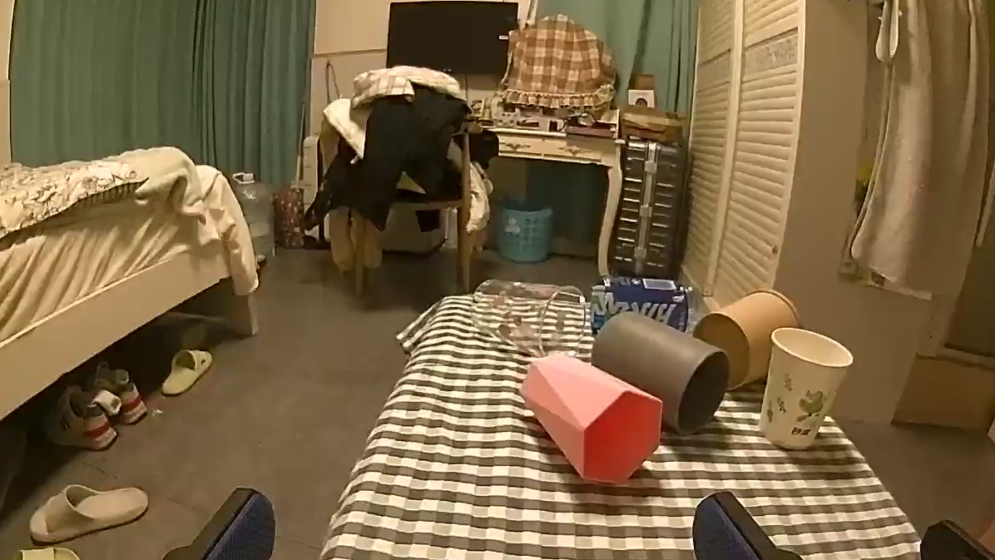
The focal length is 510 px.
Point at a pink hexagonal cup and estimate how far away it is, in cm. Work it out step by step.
Location: (600, 419)
Endpoints: (567, 457), (609, 373)
Apparent size = √((609 − 567)² + (457 − 373)²) = 94 px
Actual size ≈ 5.8 cm
Distance from the camera = focal length × actual size / apparent size = 510 × 5.8 / 94 = 31.5 cm
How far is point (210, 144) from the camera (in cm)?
304.5
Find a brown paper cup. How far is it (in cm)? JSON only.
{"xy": [743, 329], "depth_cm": 40.4}
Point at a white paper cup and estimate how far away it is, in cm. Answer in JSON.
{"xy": [808, 363], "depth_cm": 31.8}
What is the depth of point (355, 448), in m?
1.170
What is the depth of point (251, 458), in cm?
108.7
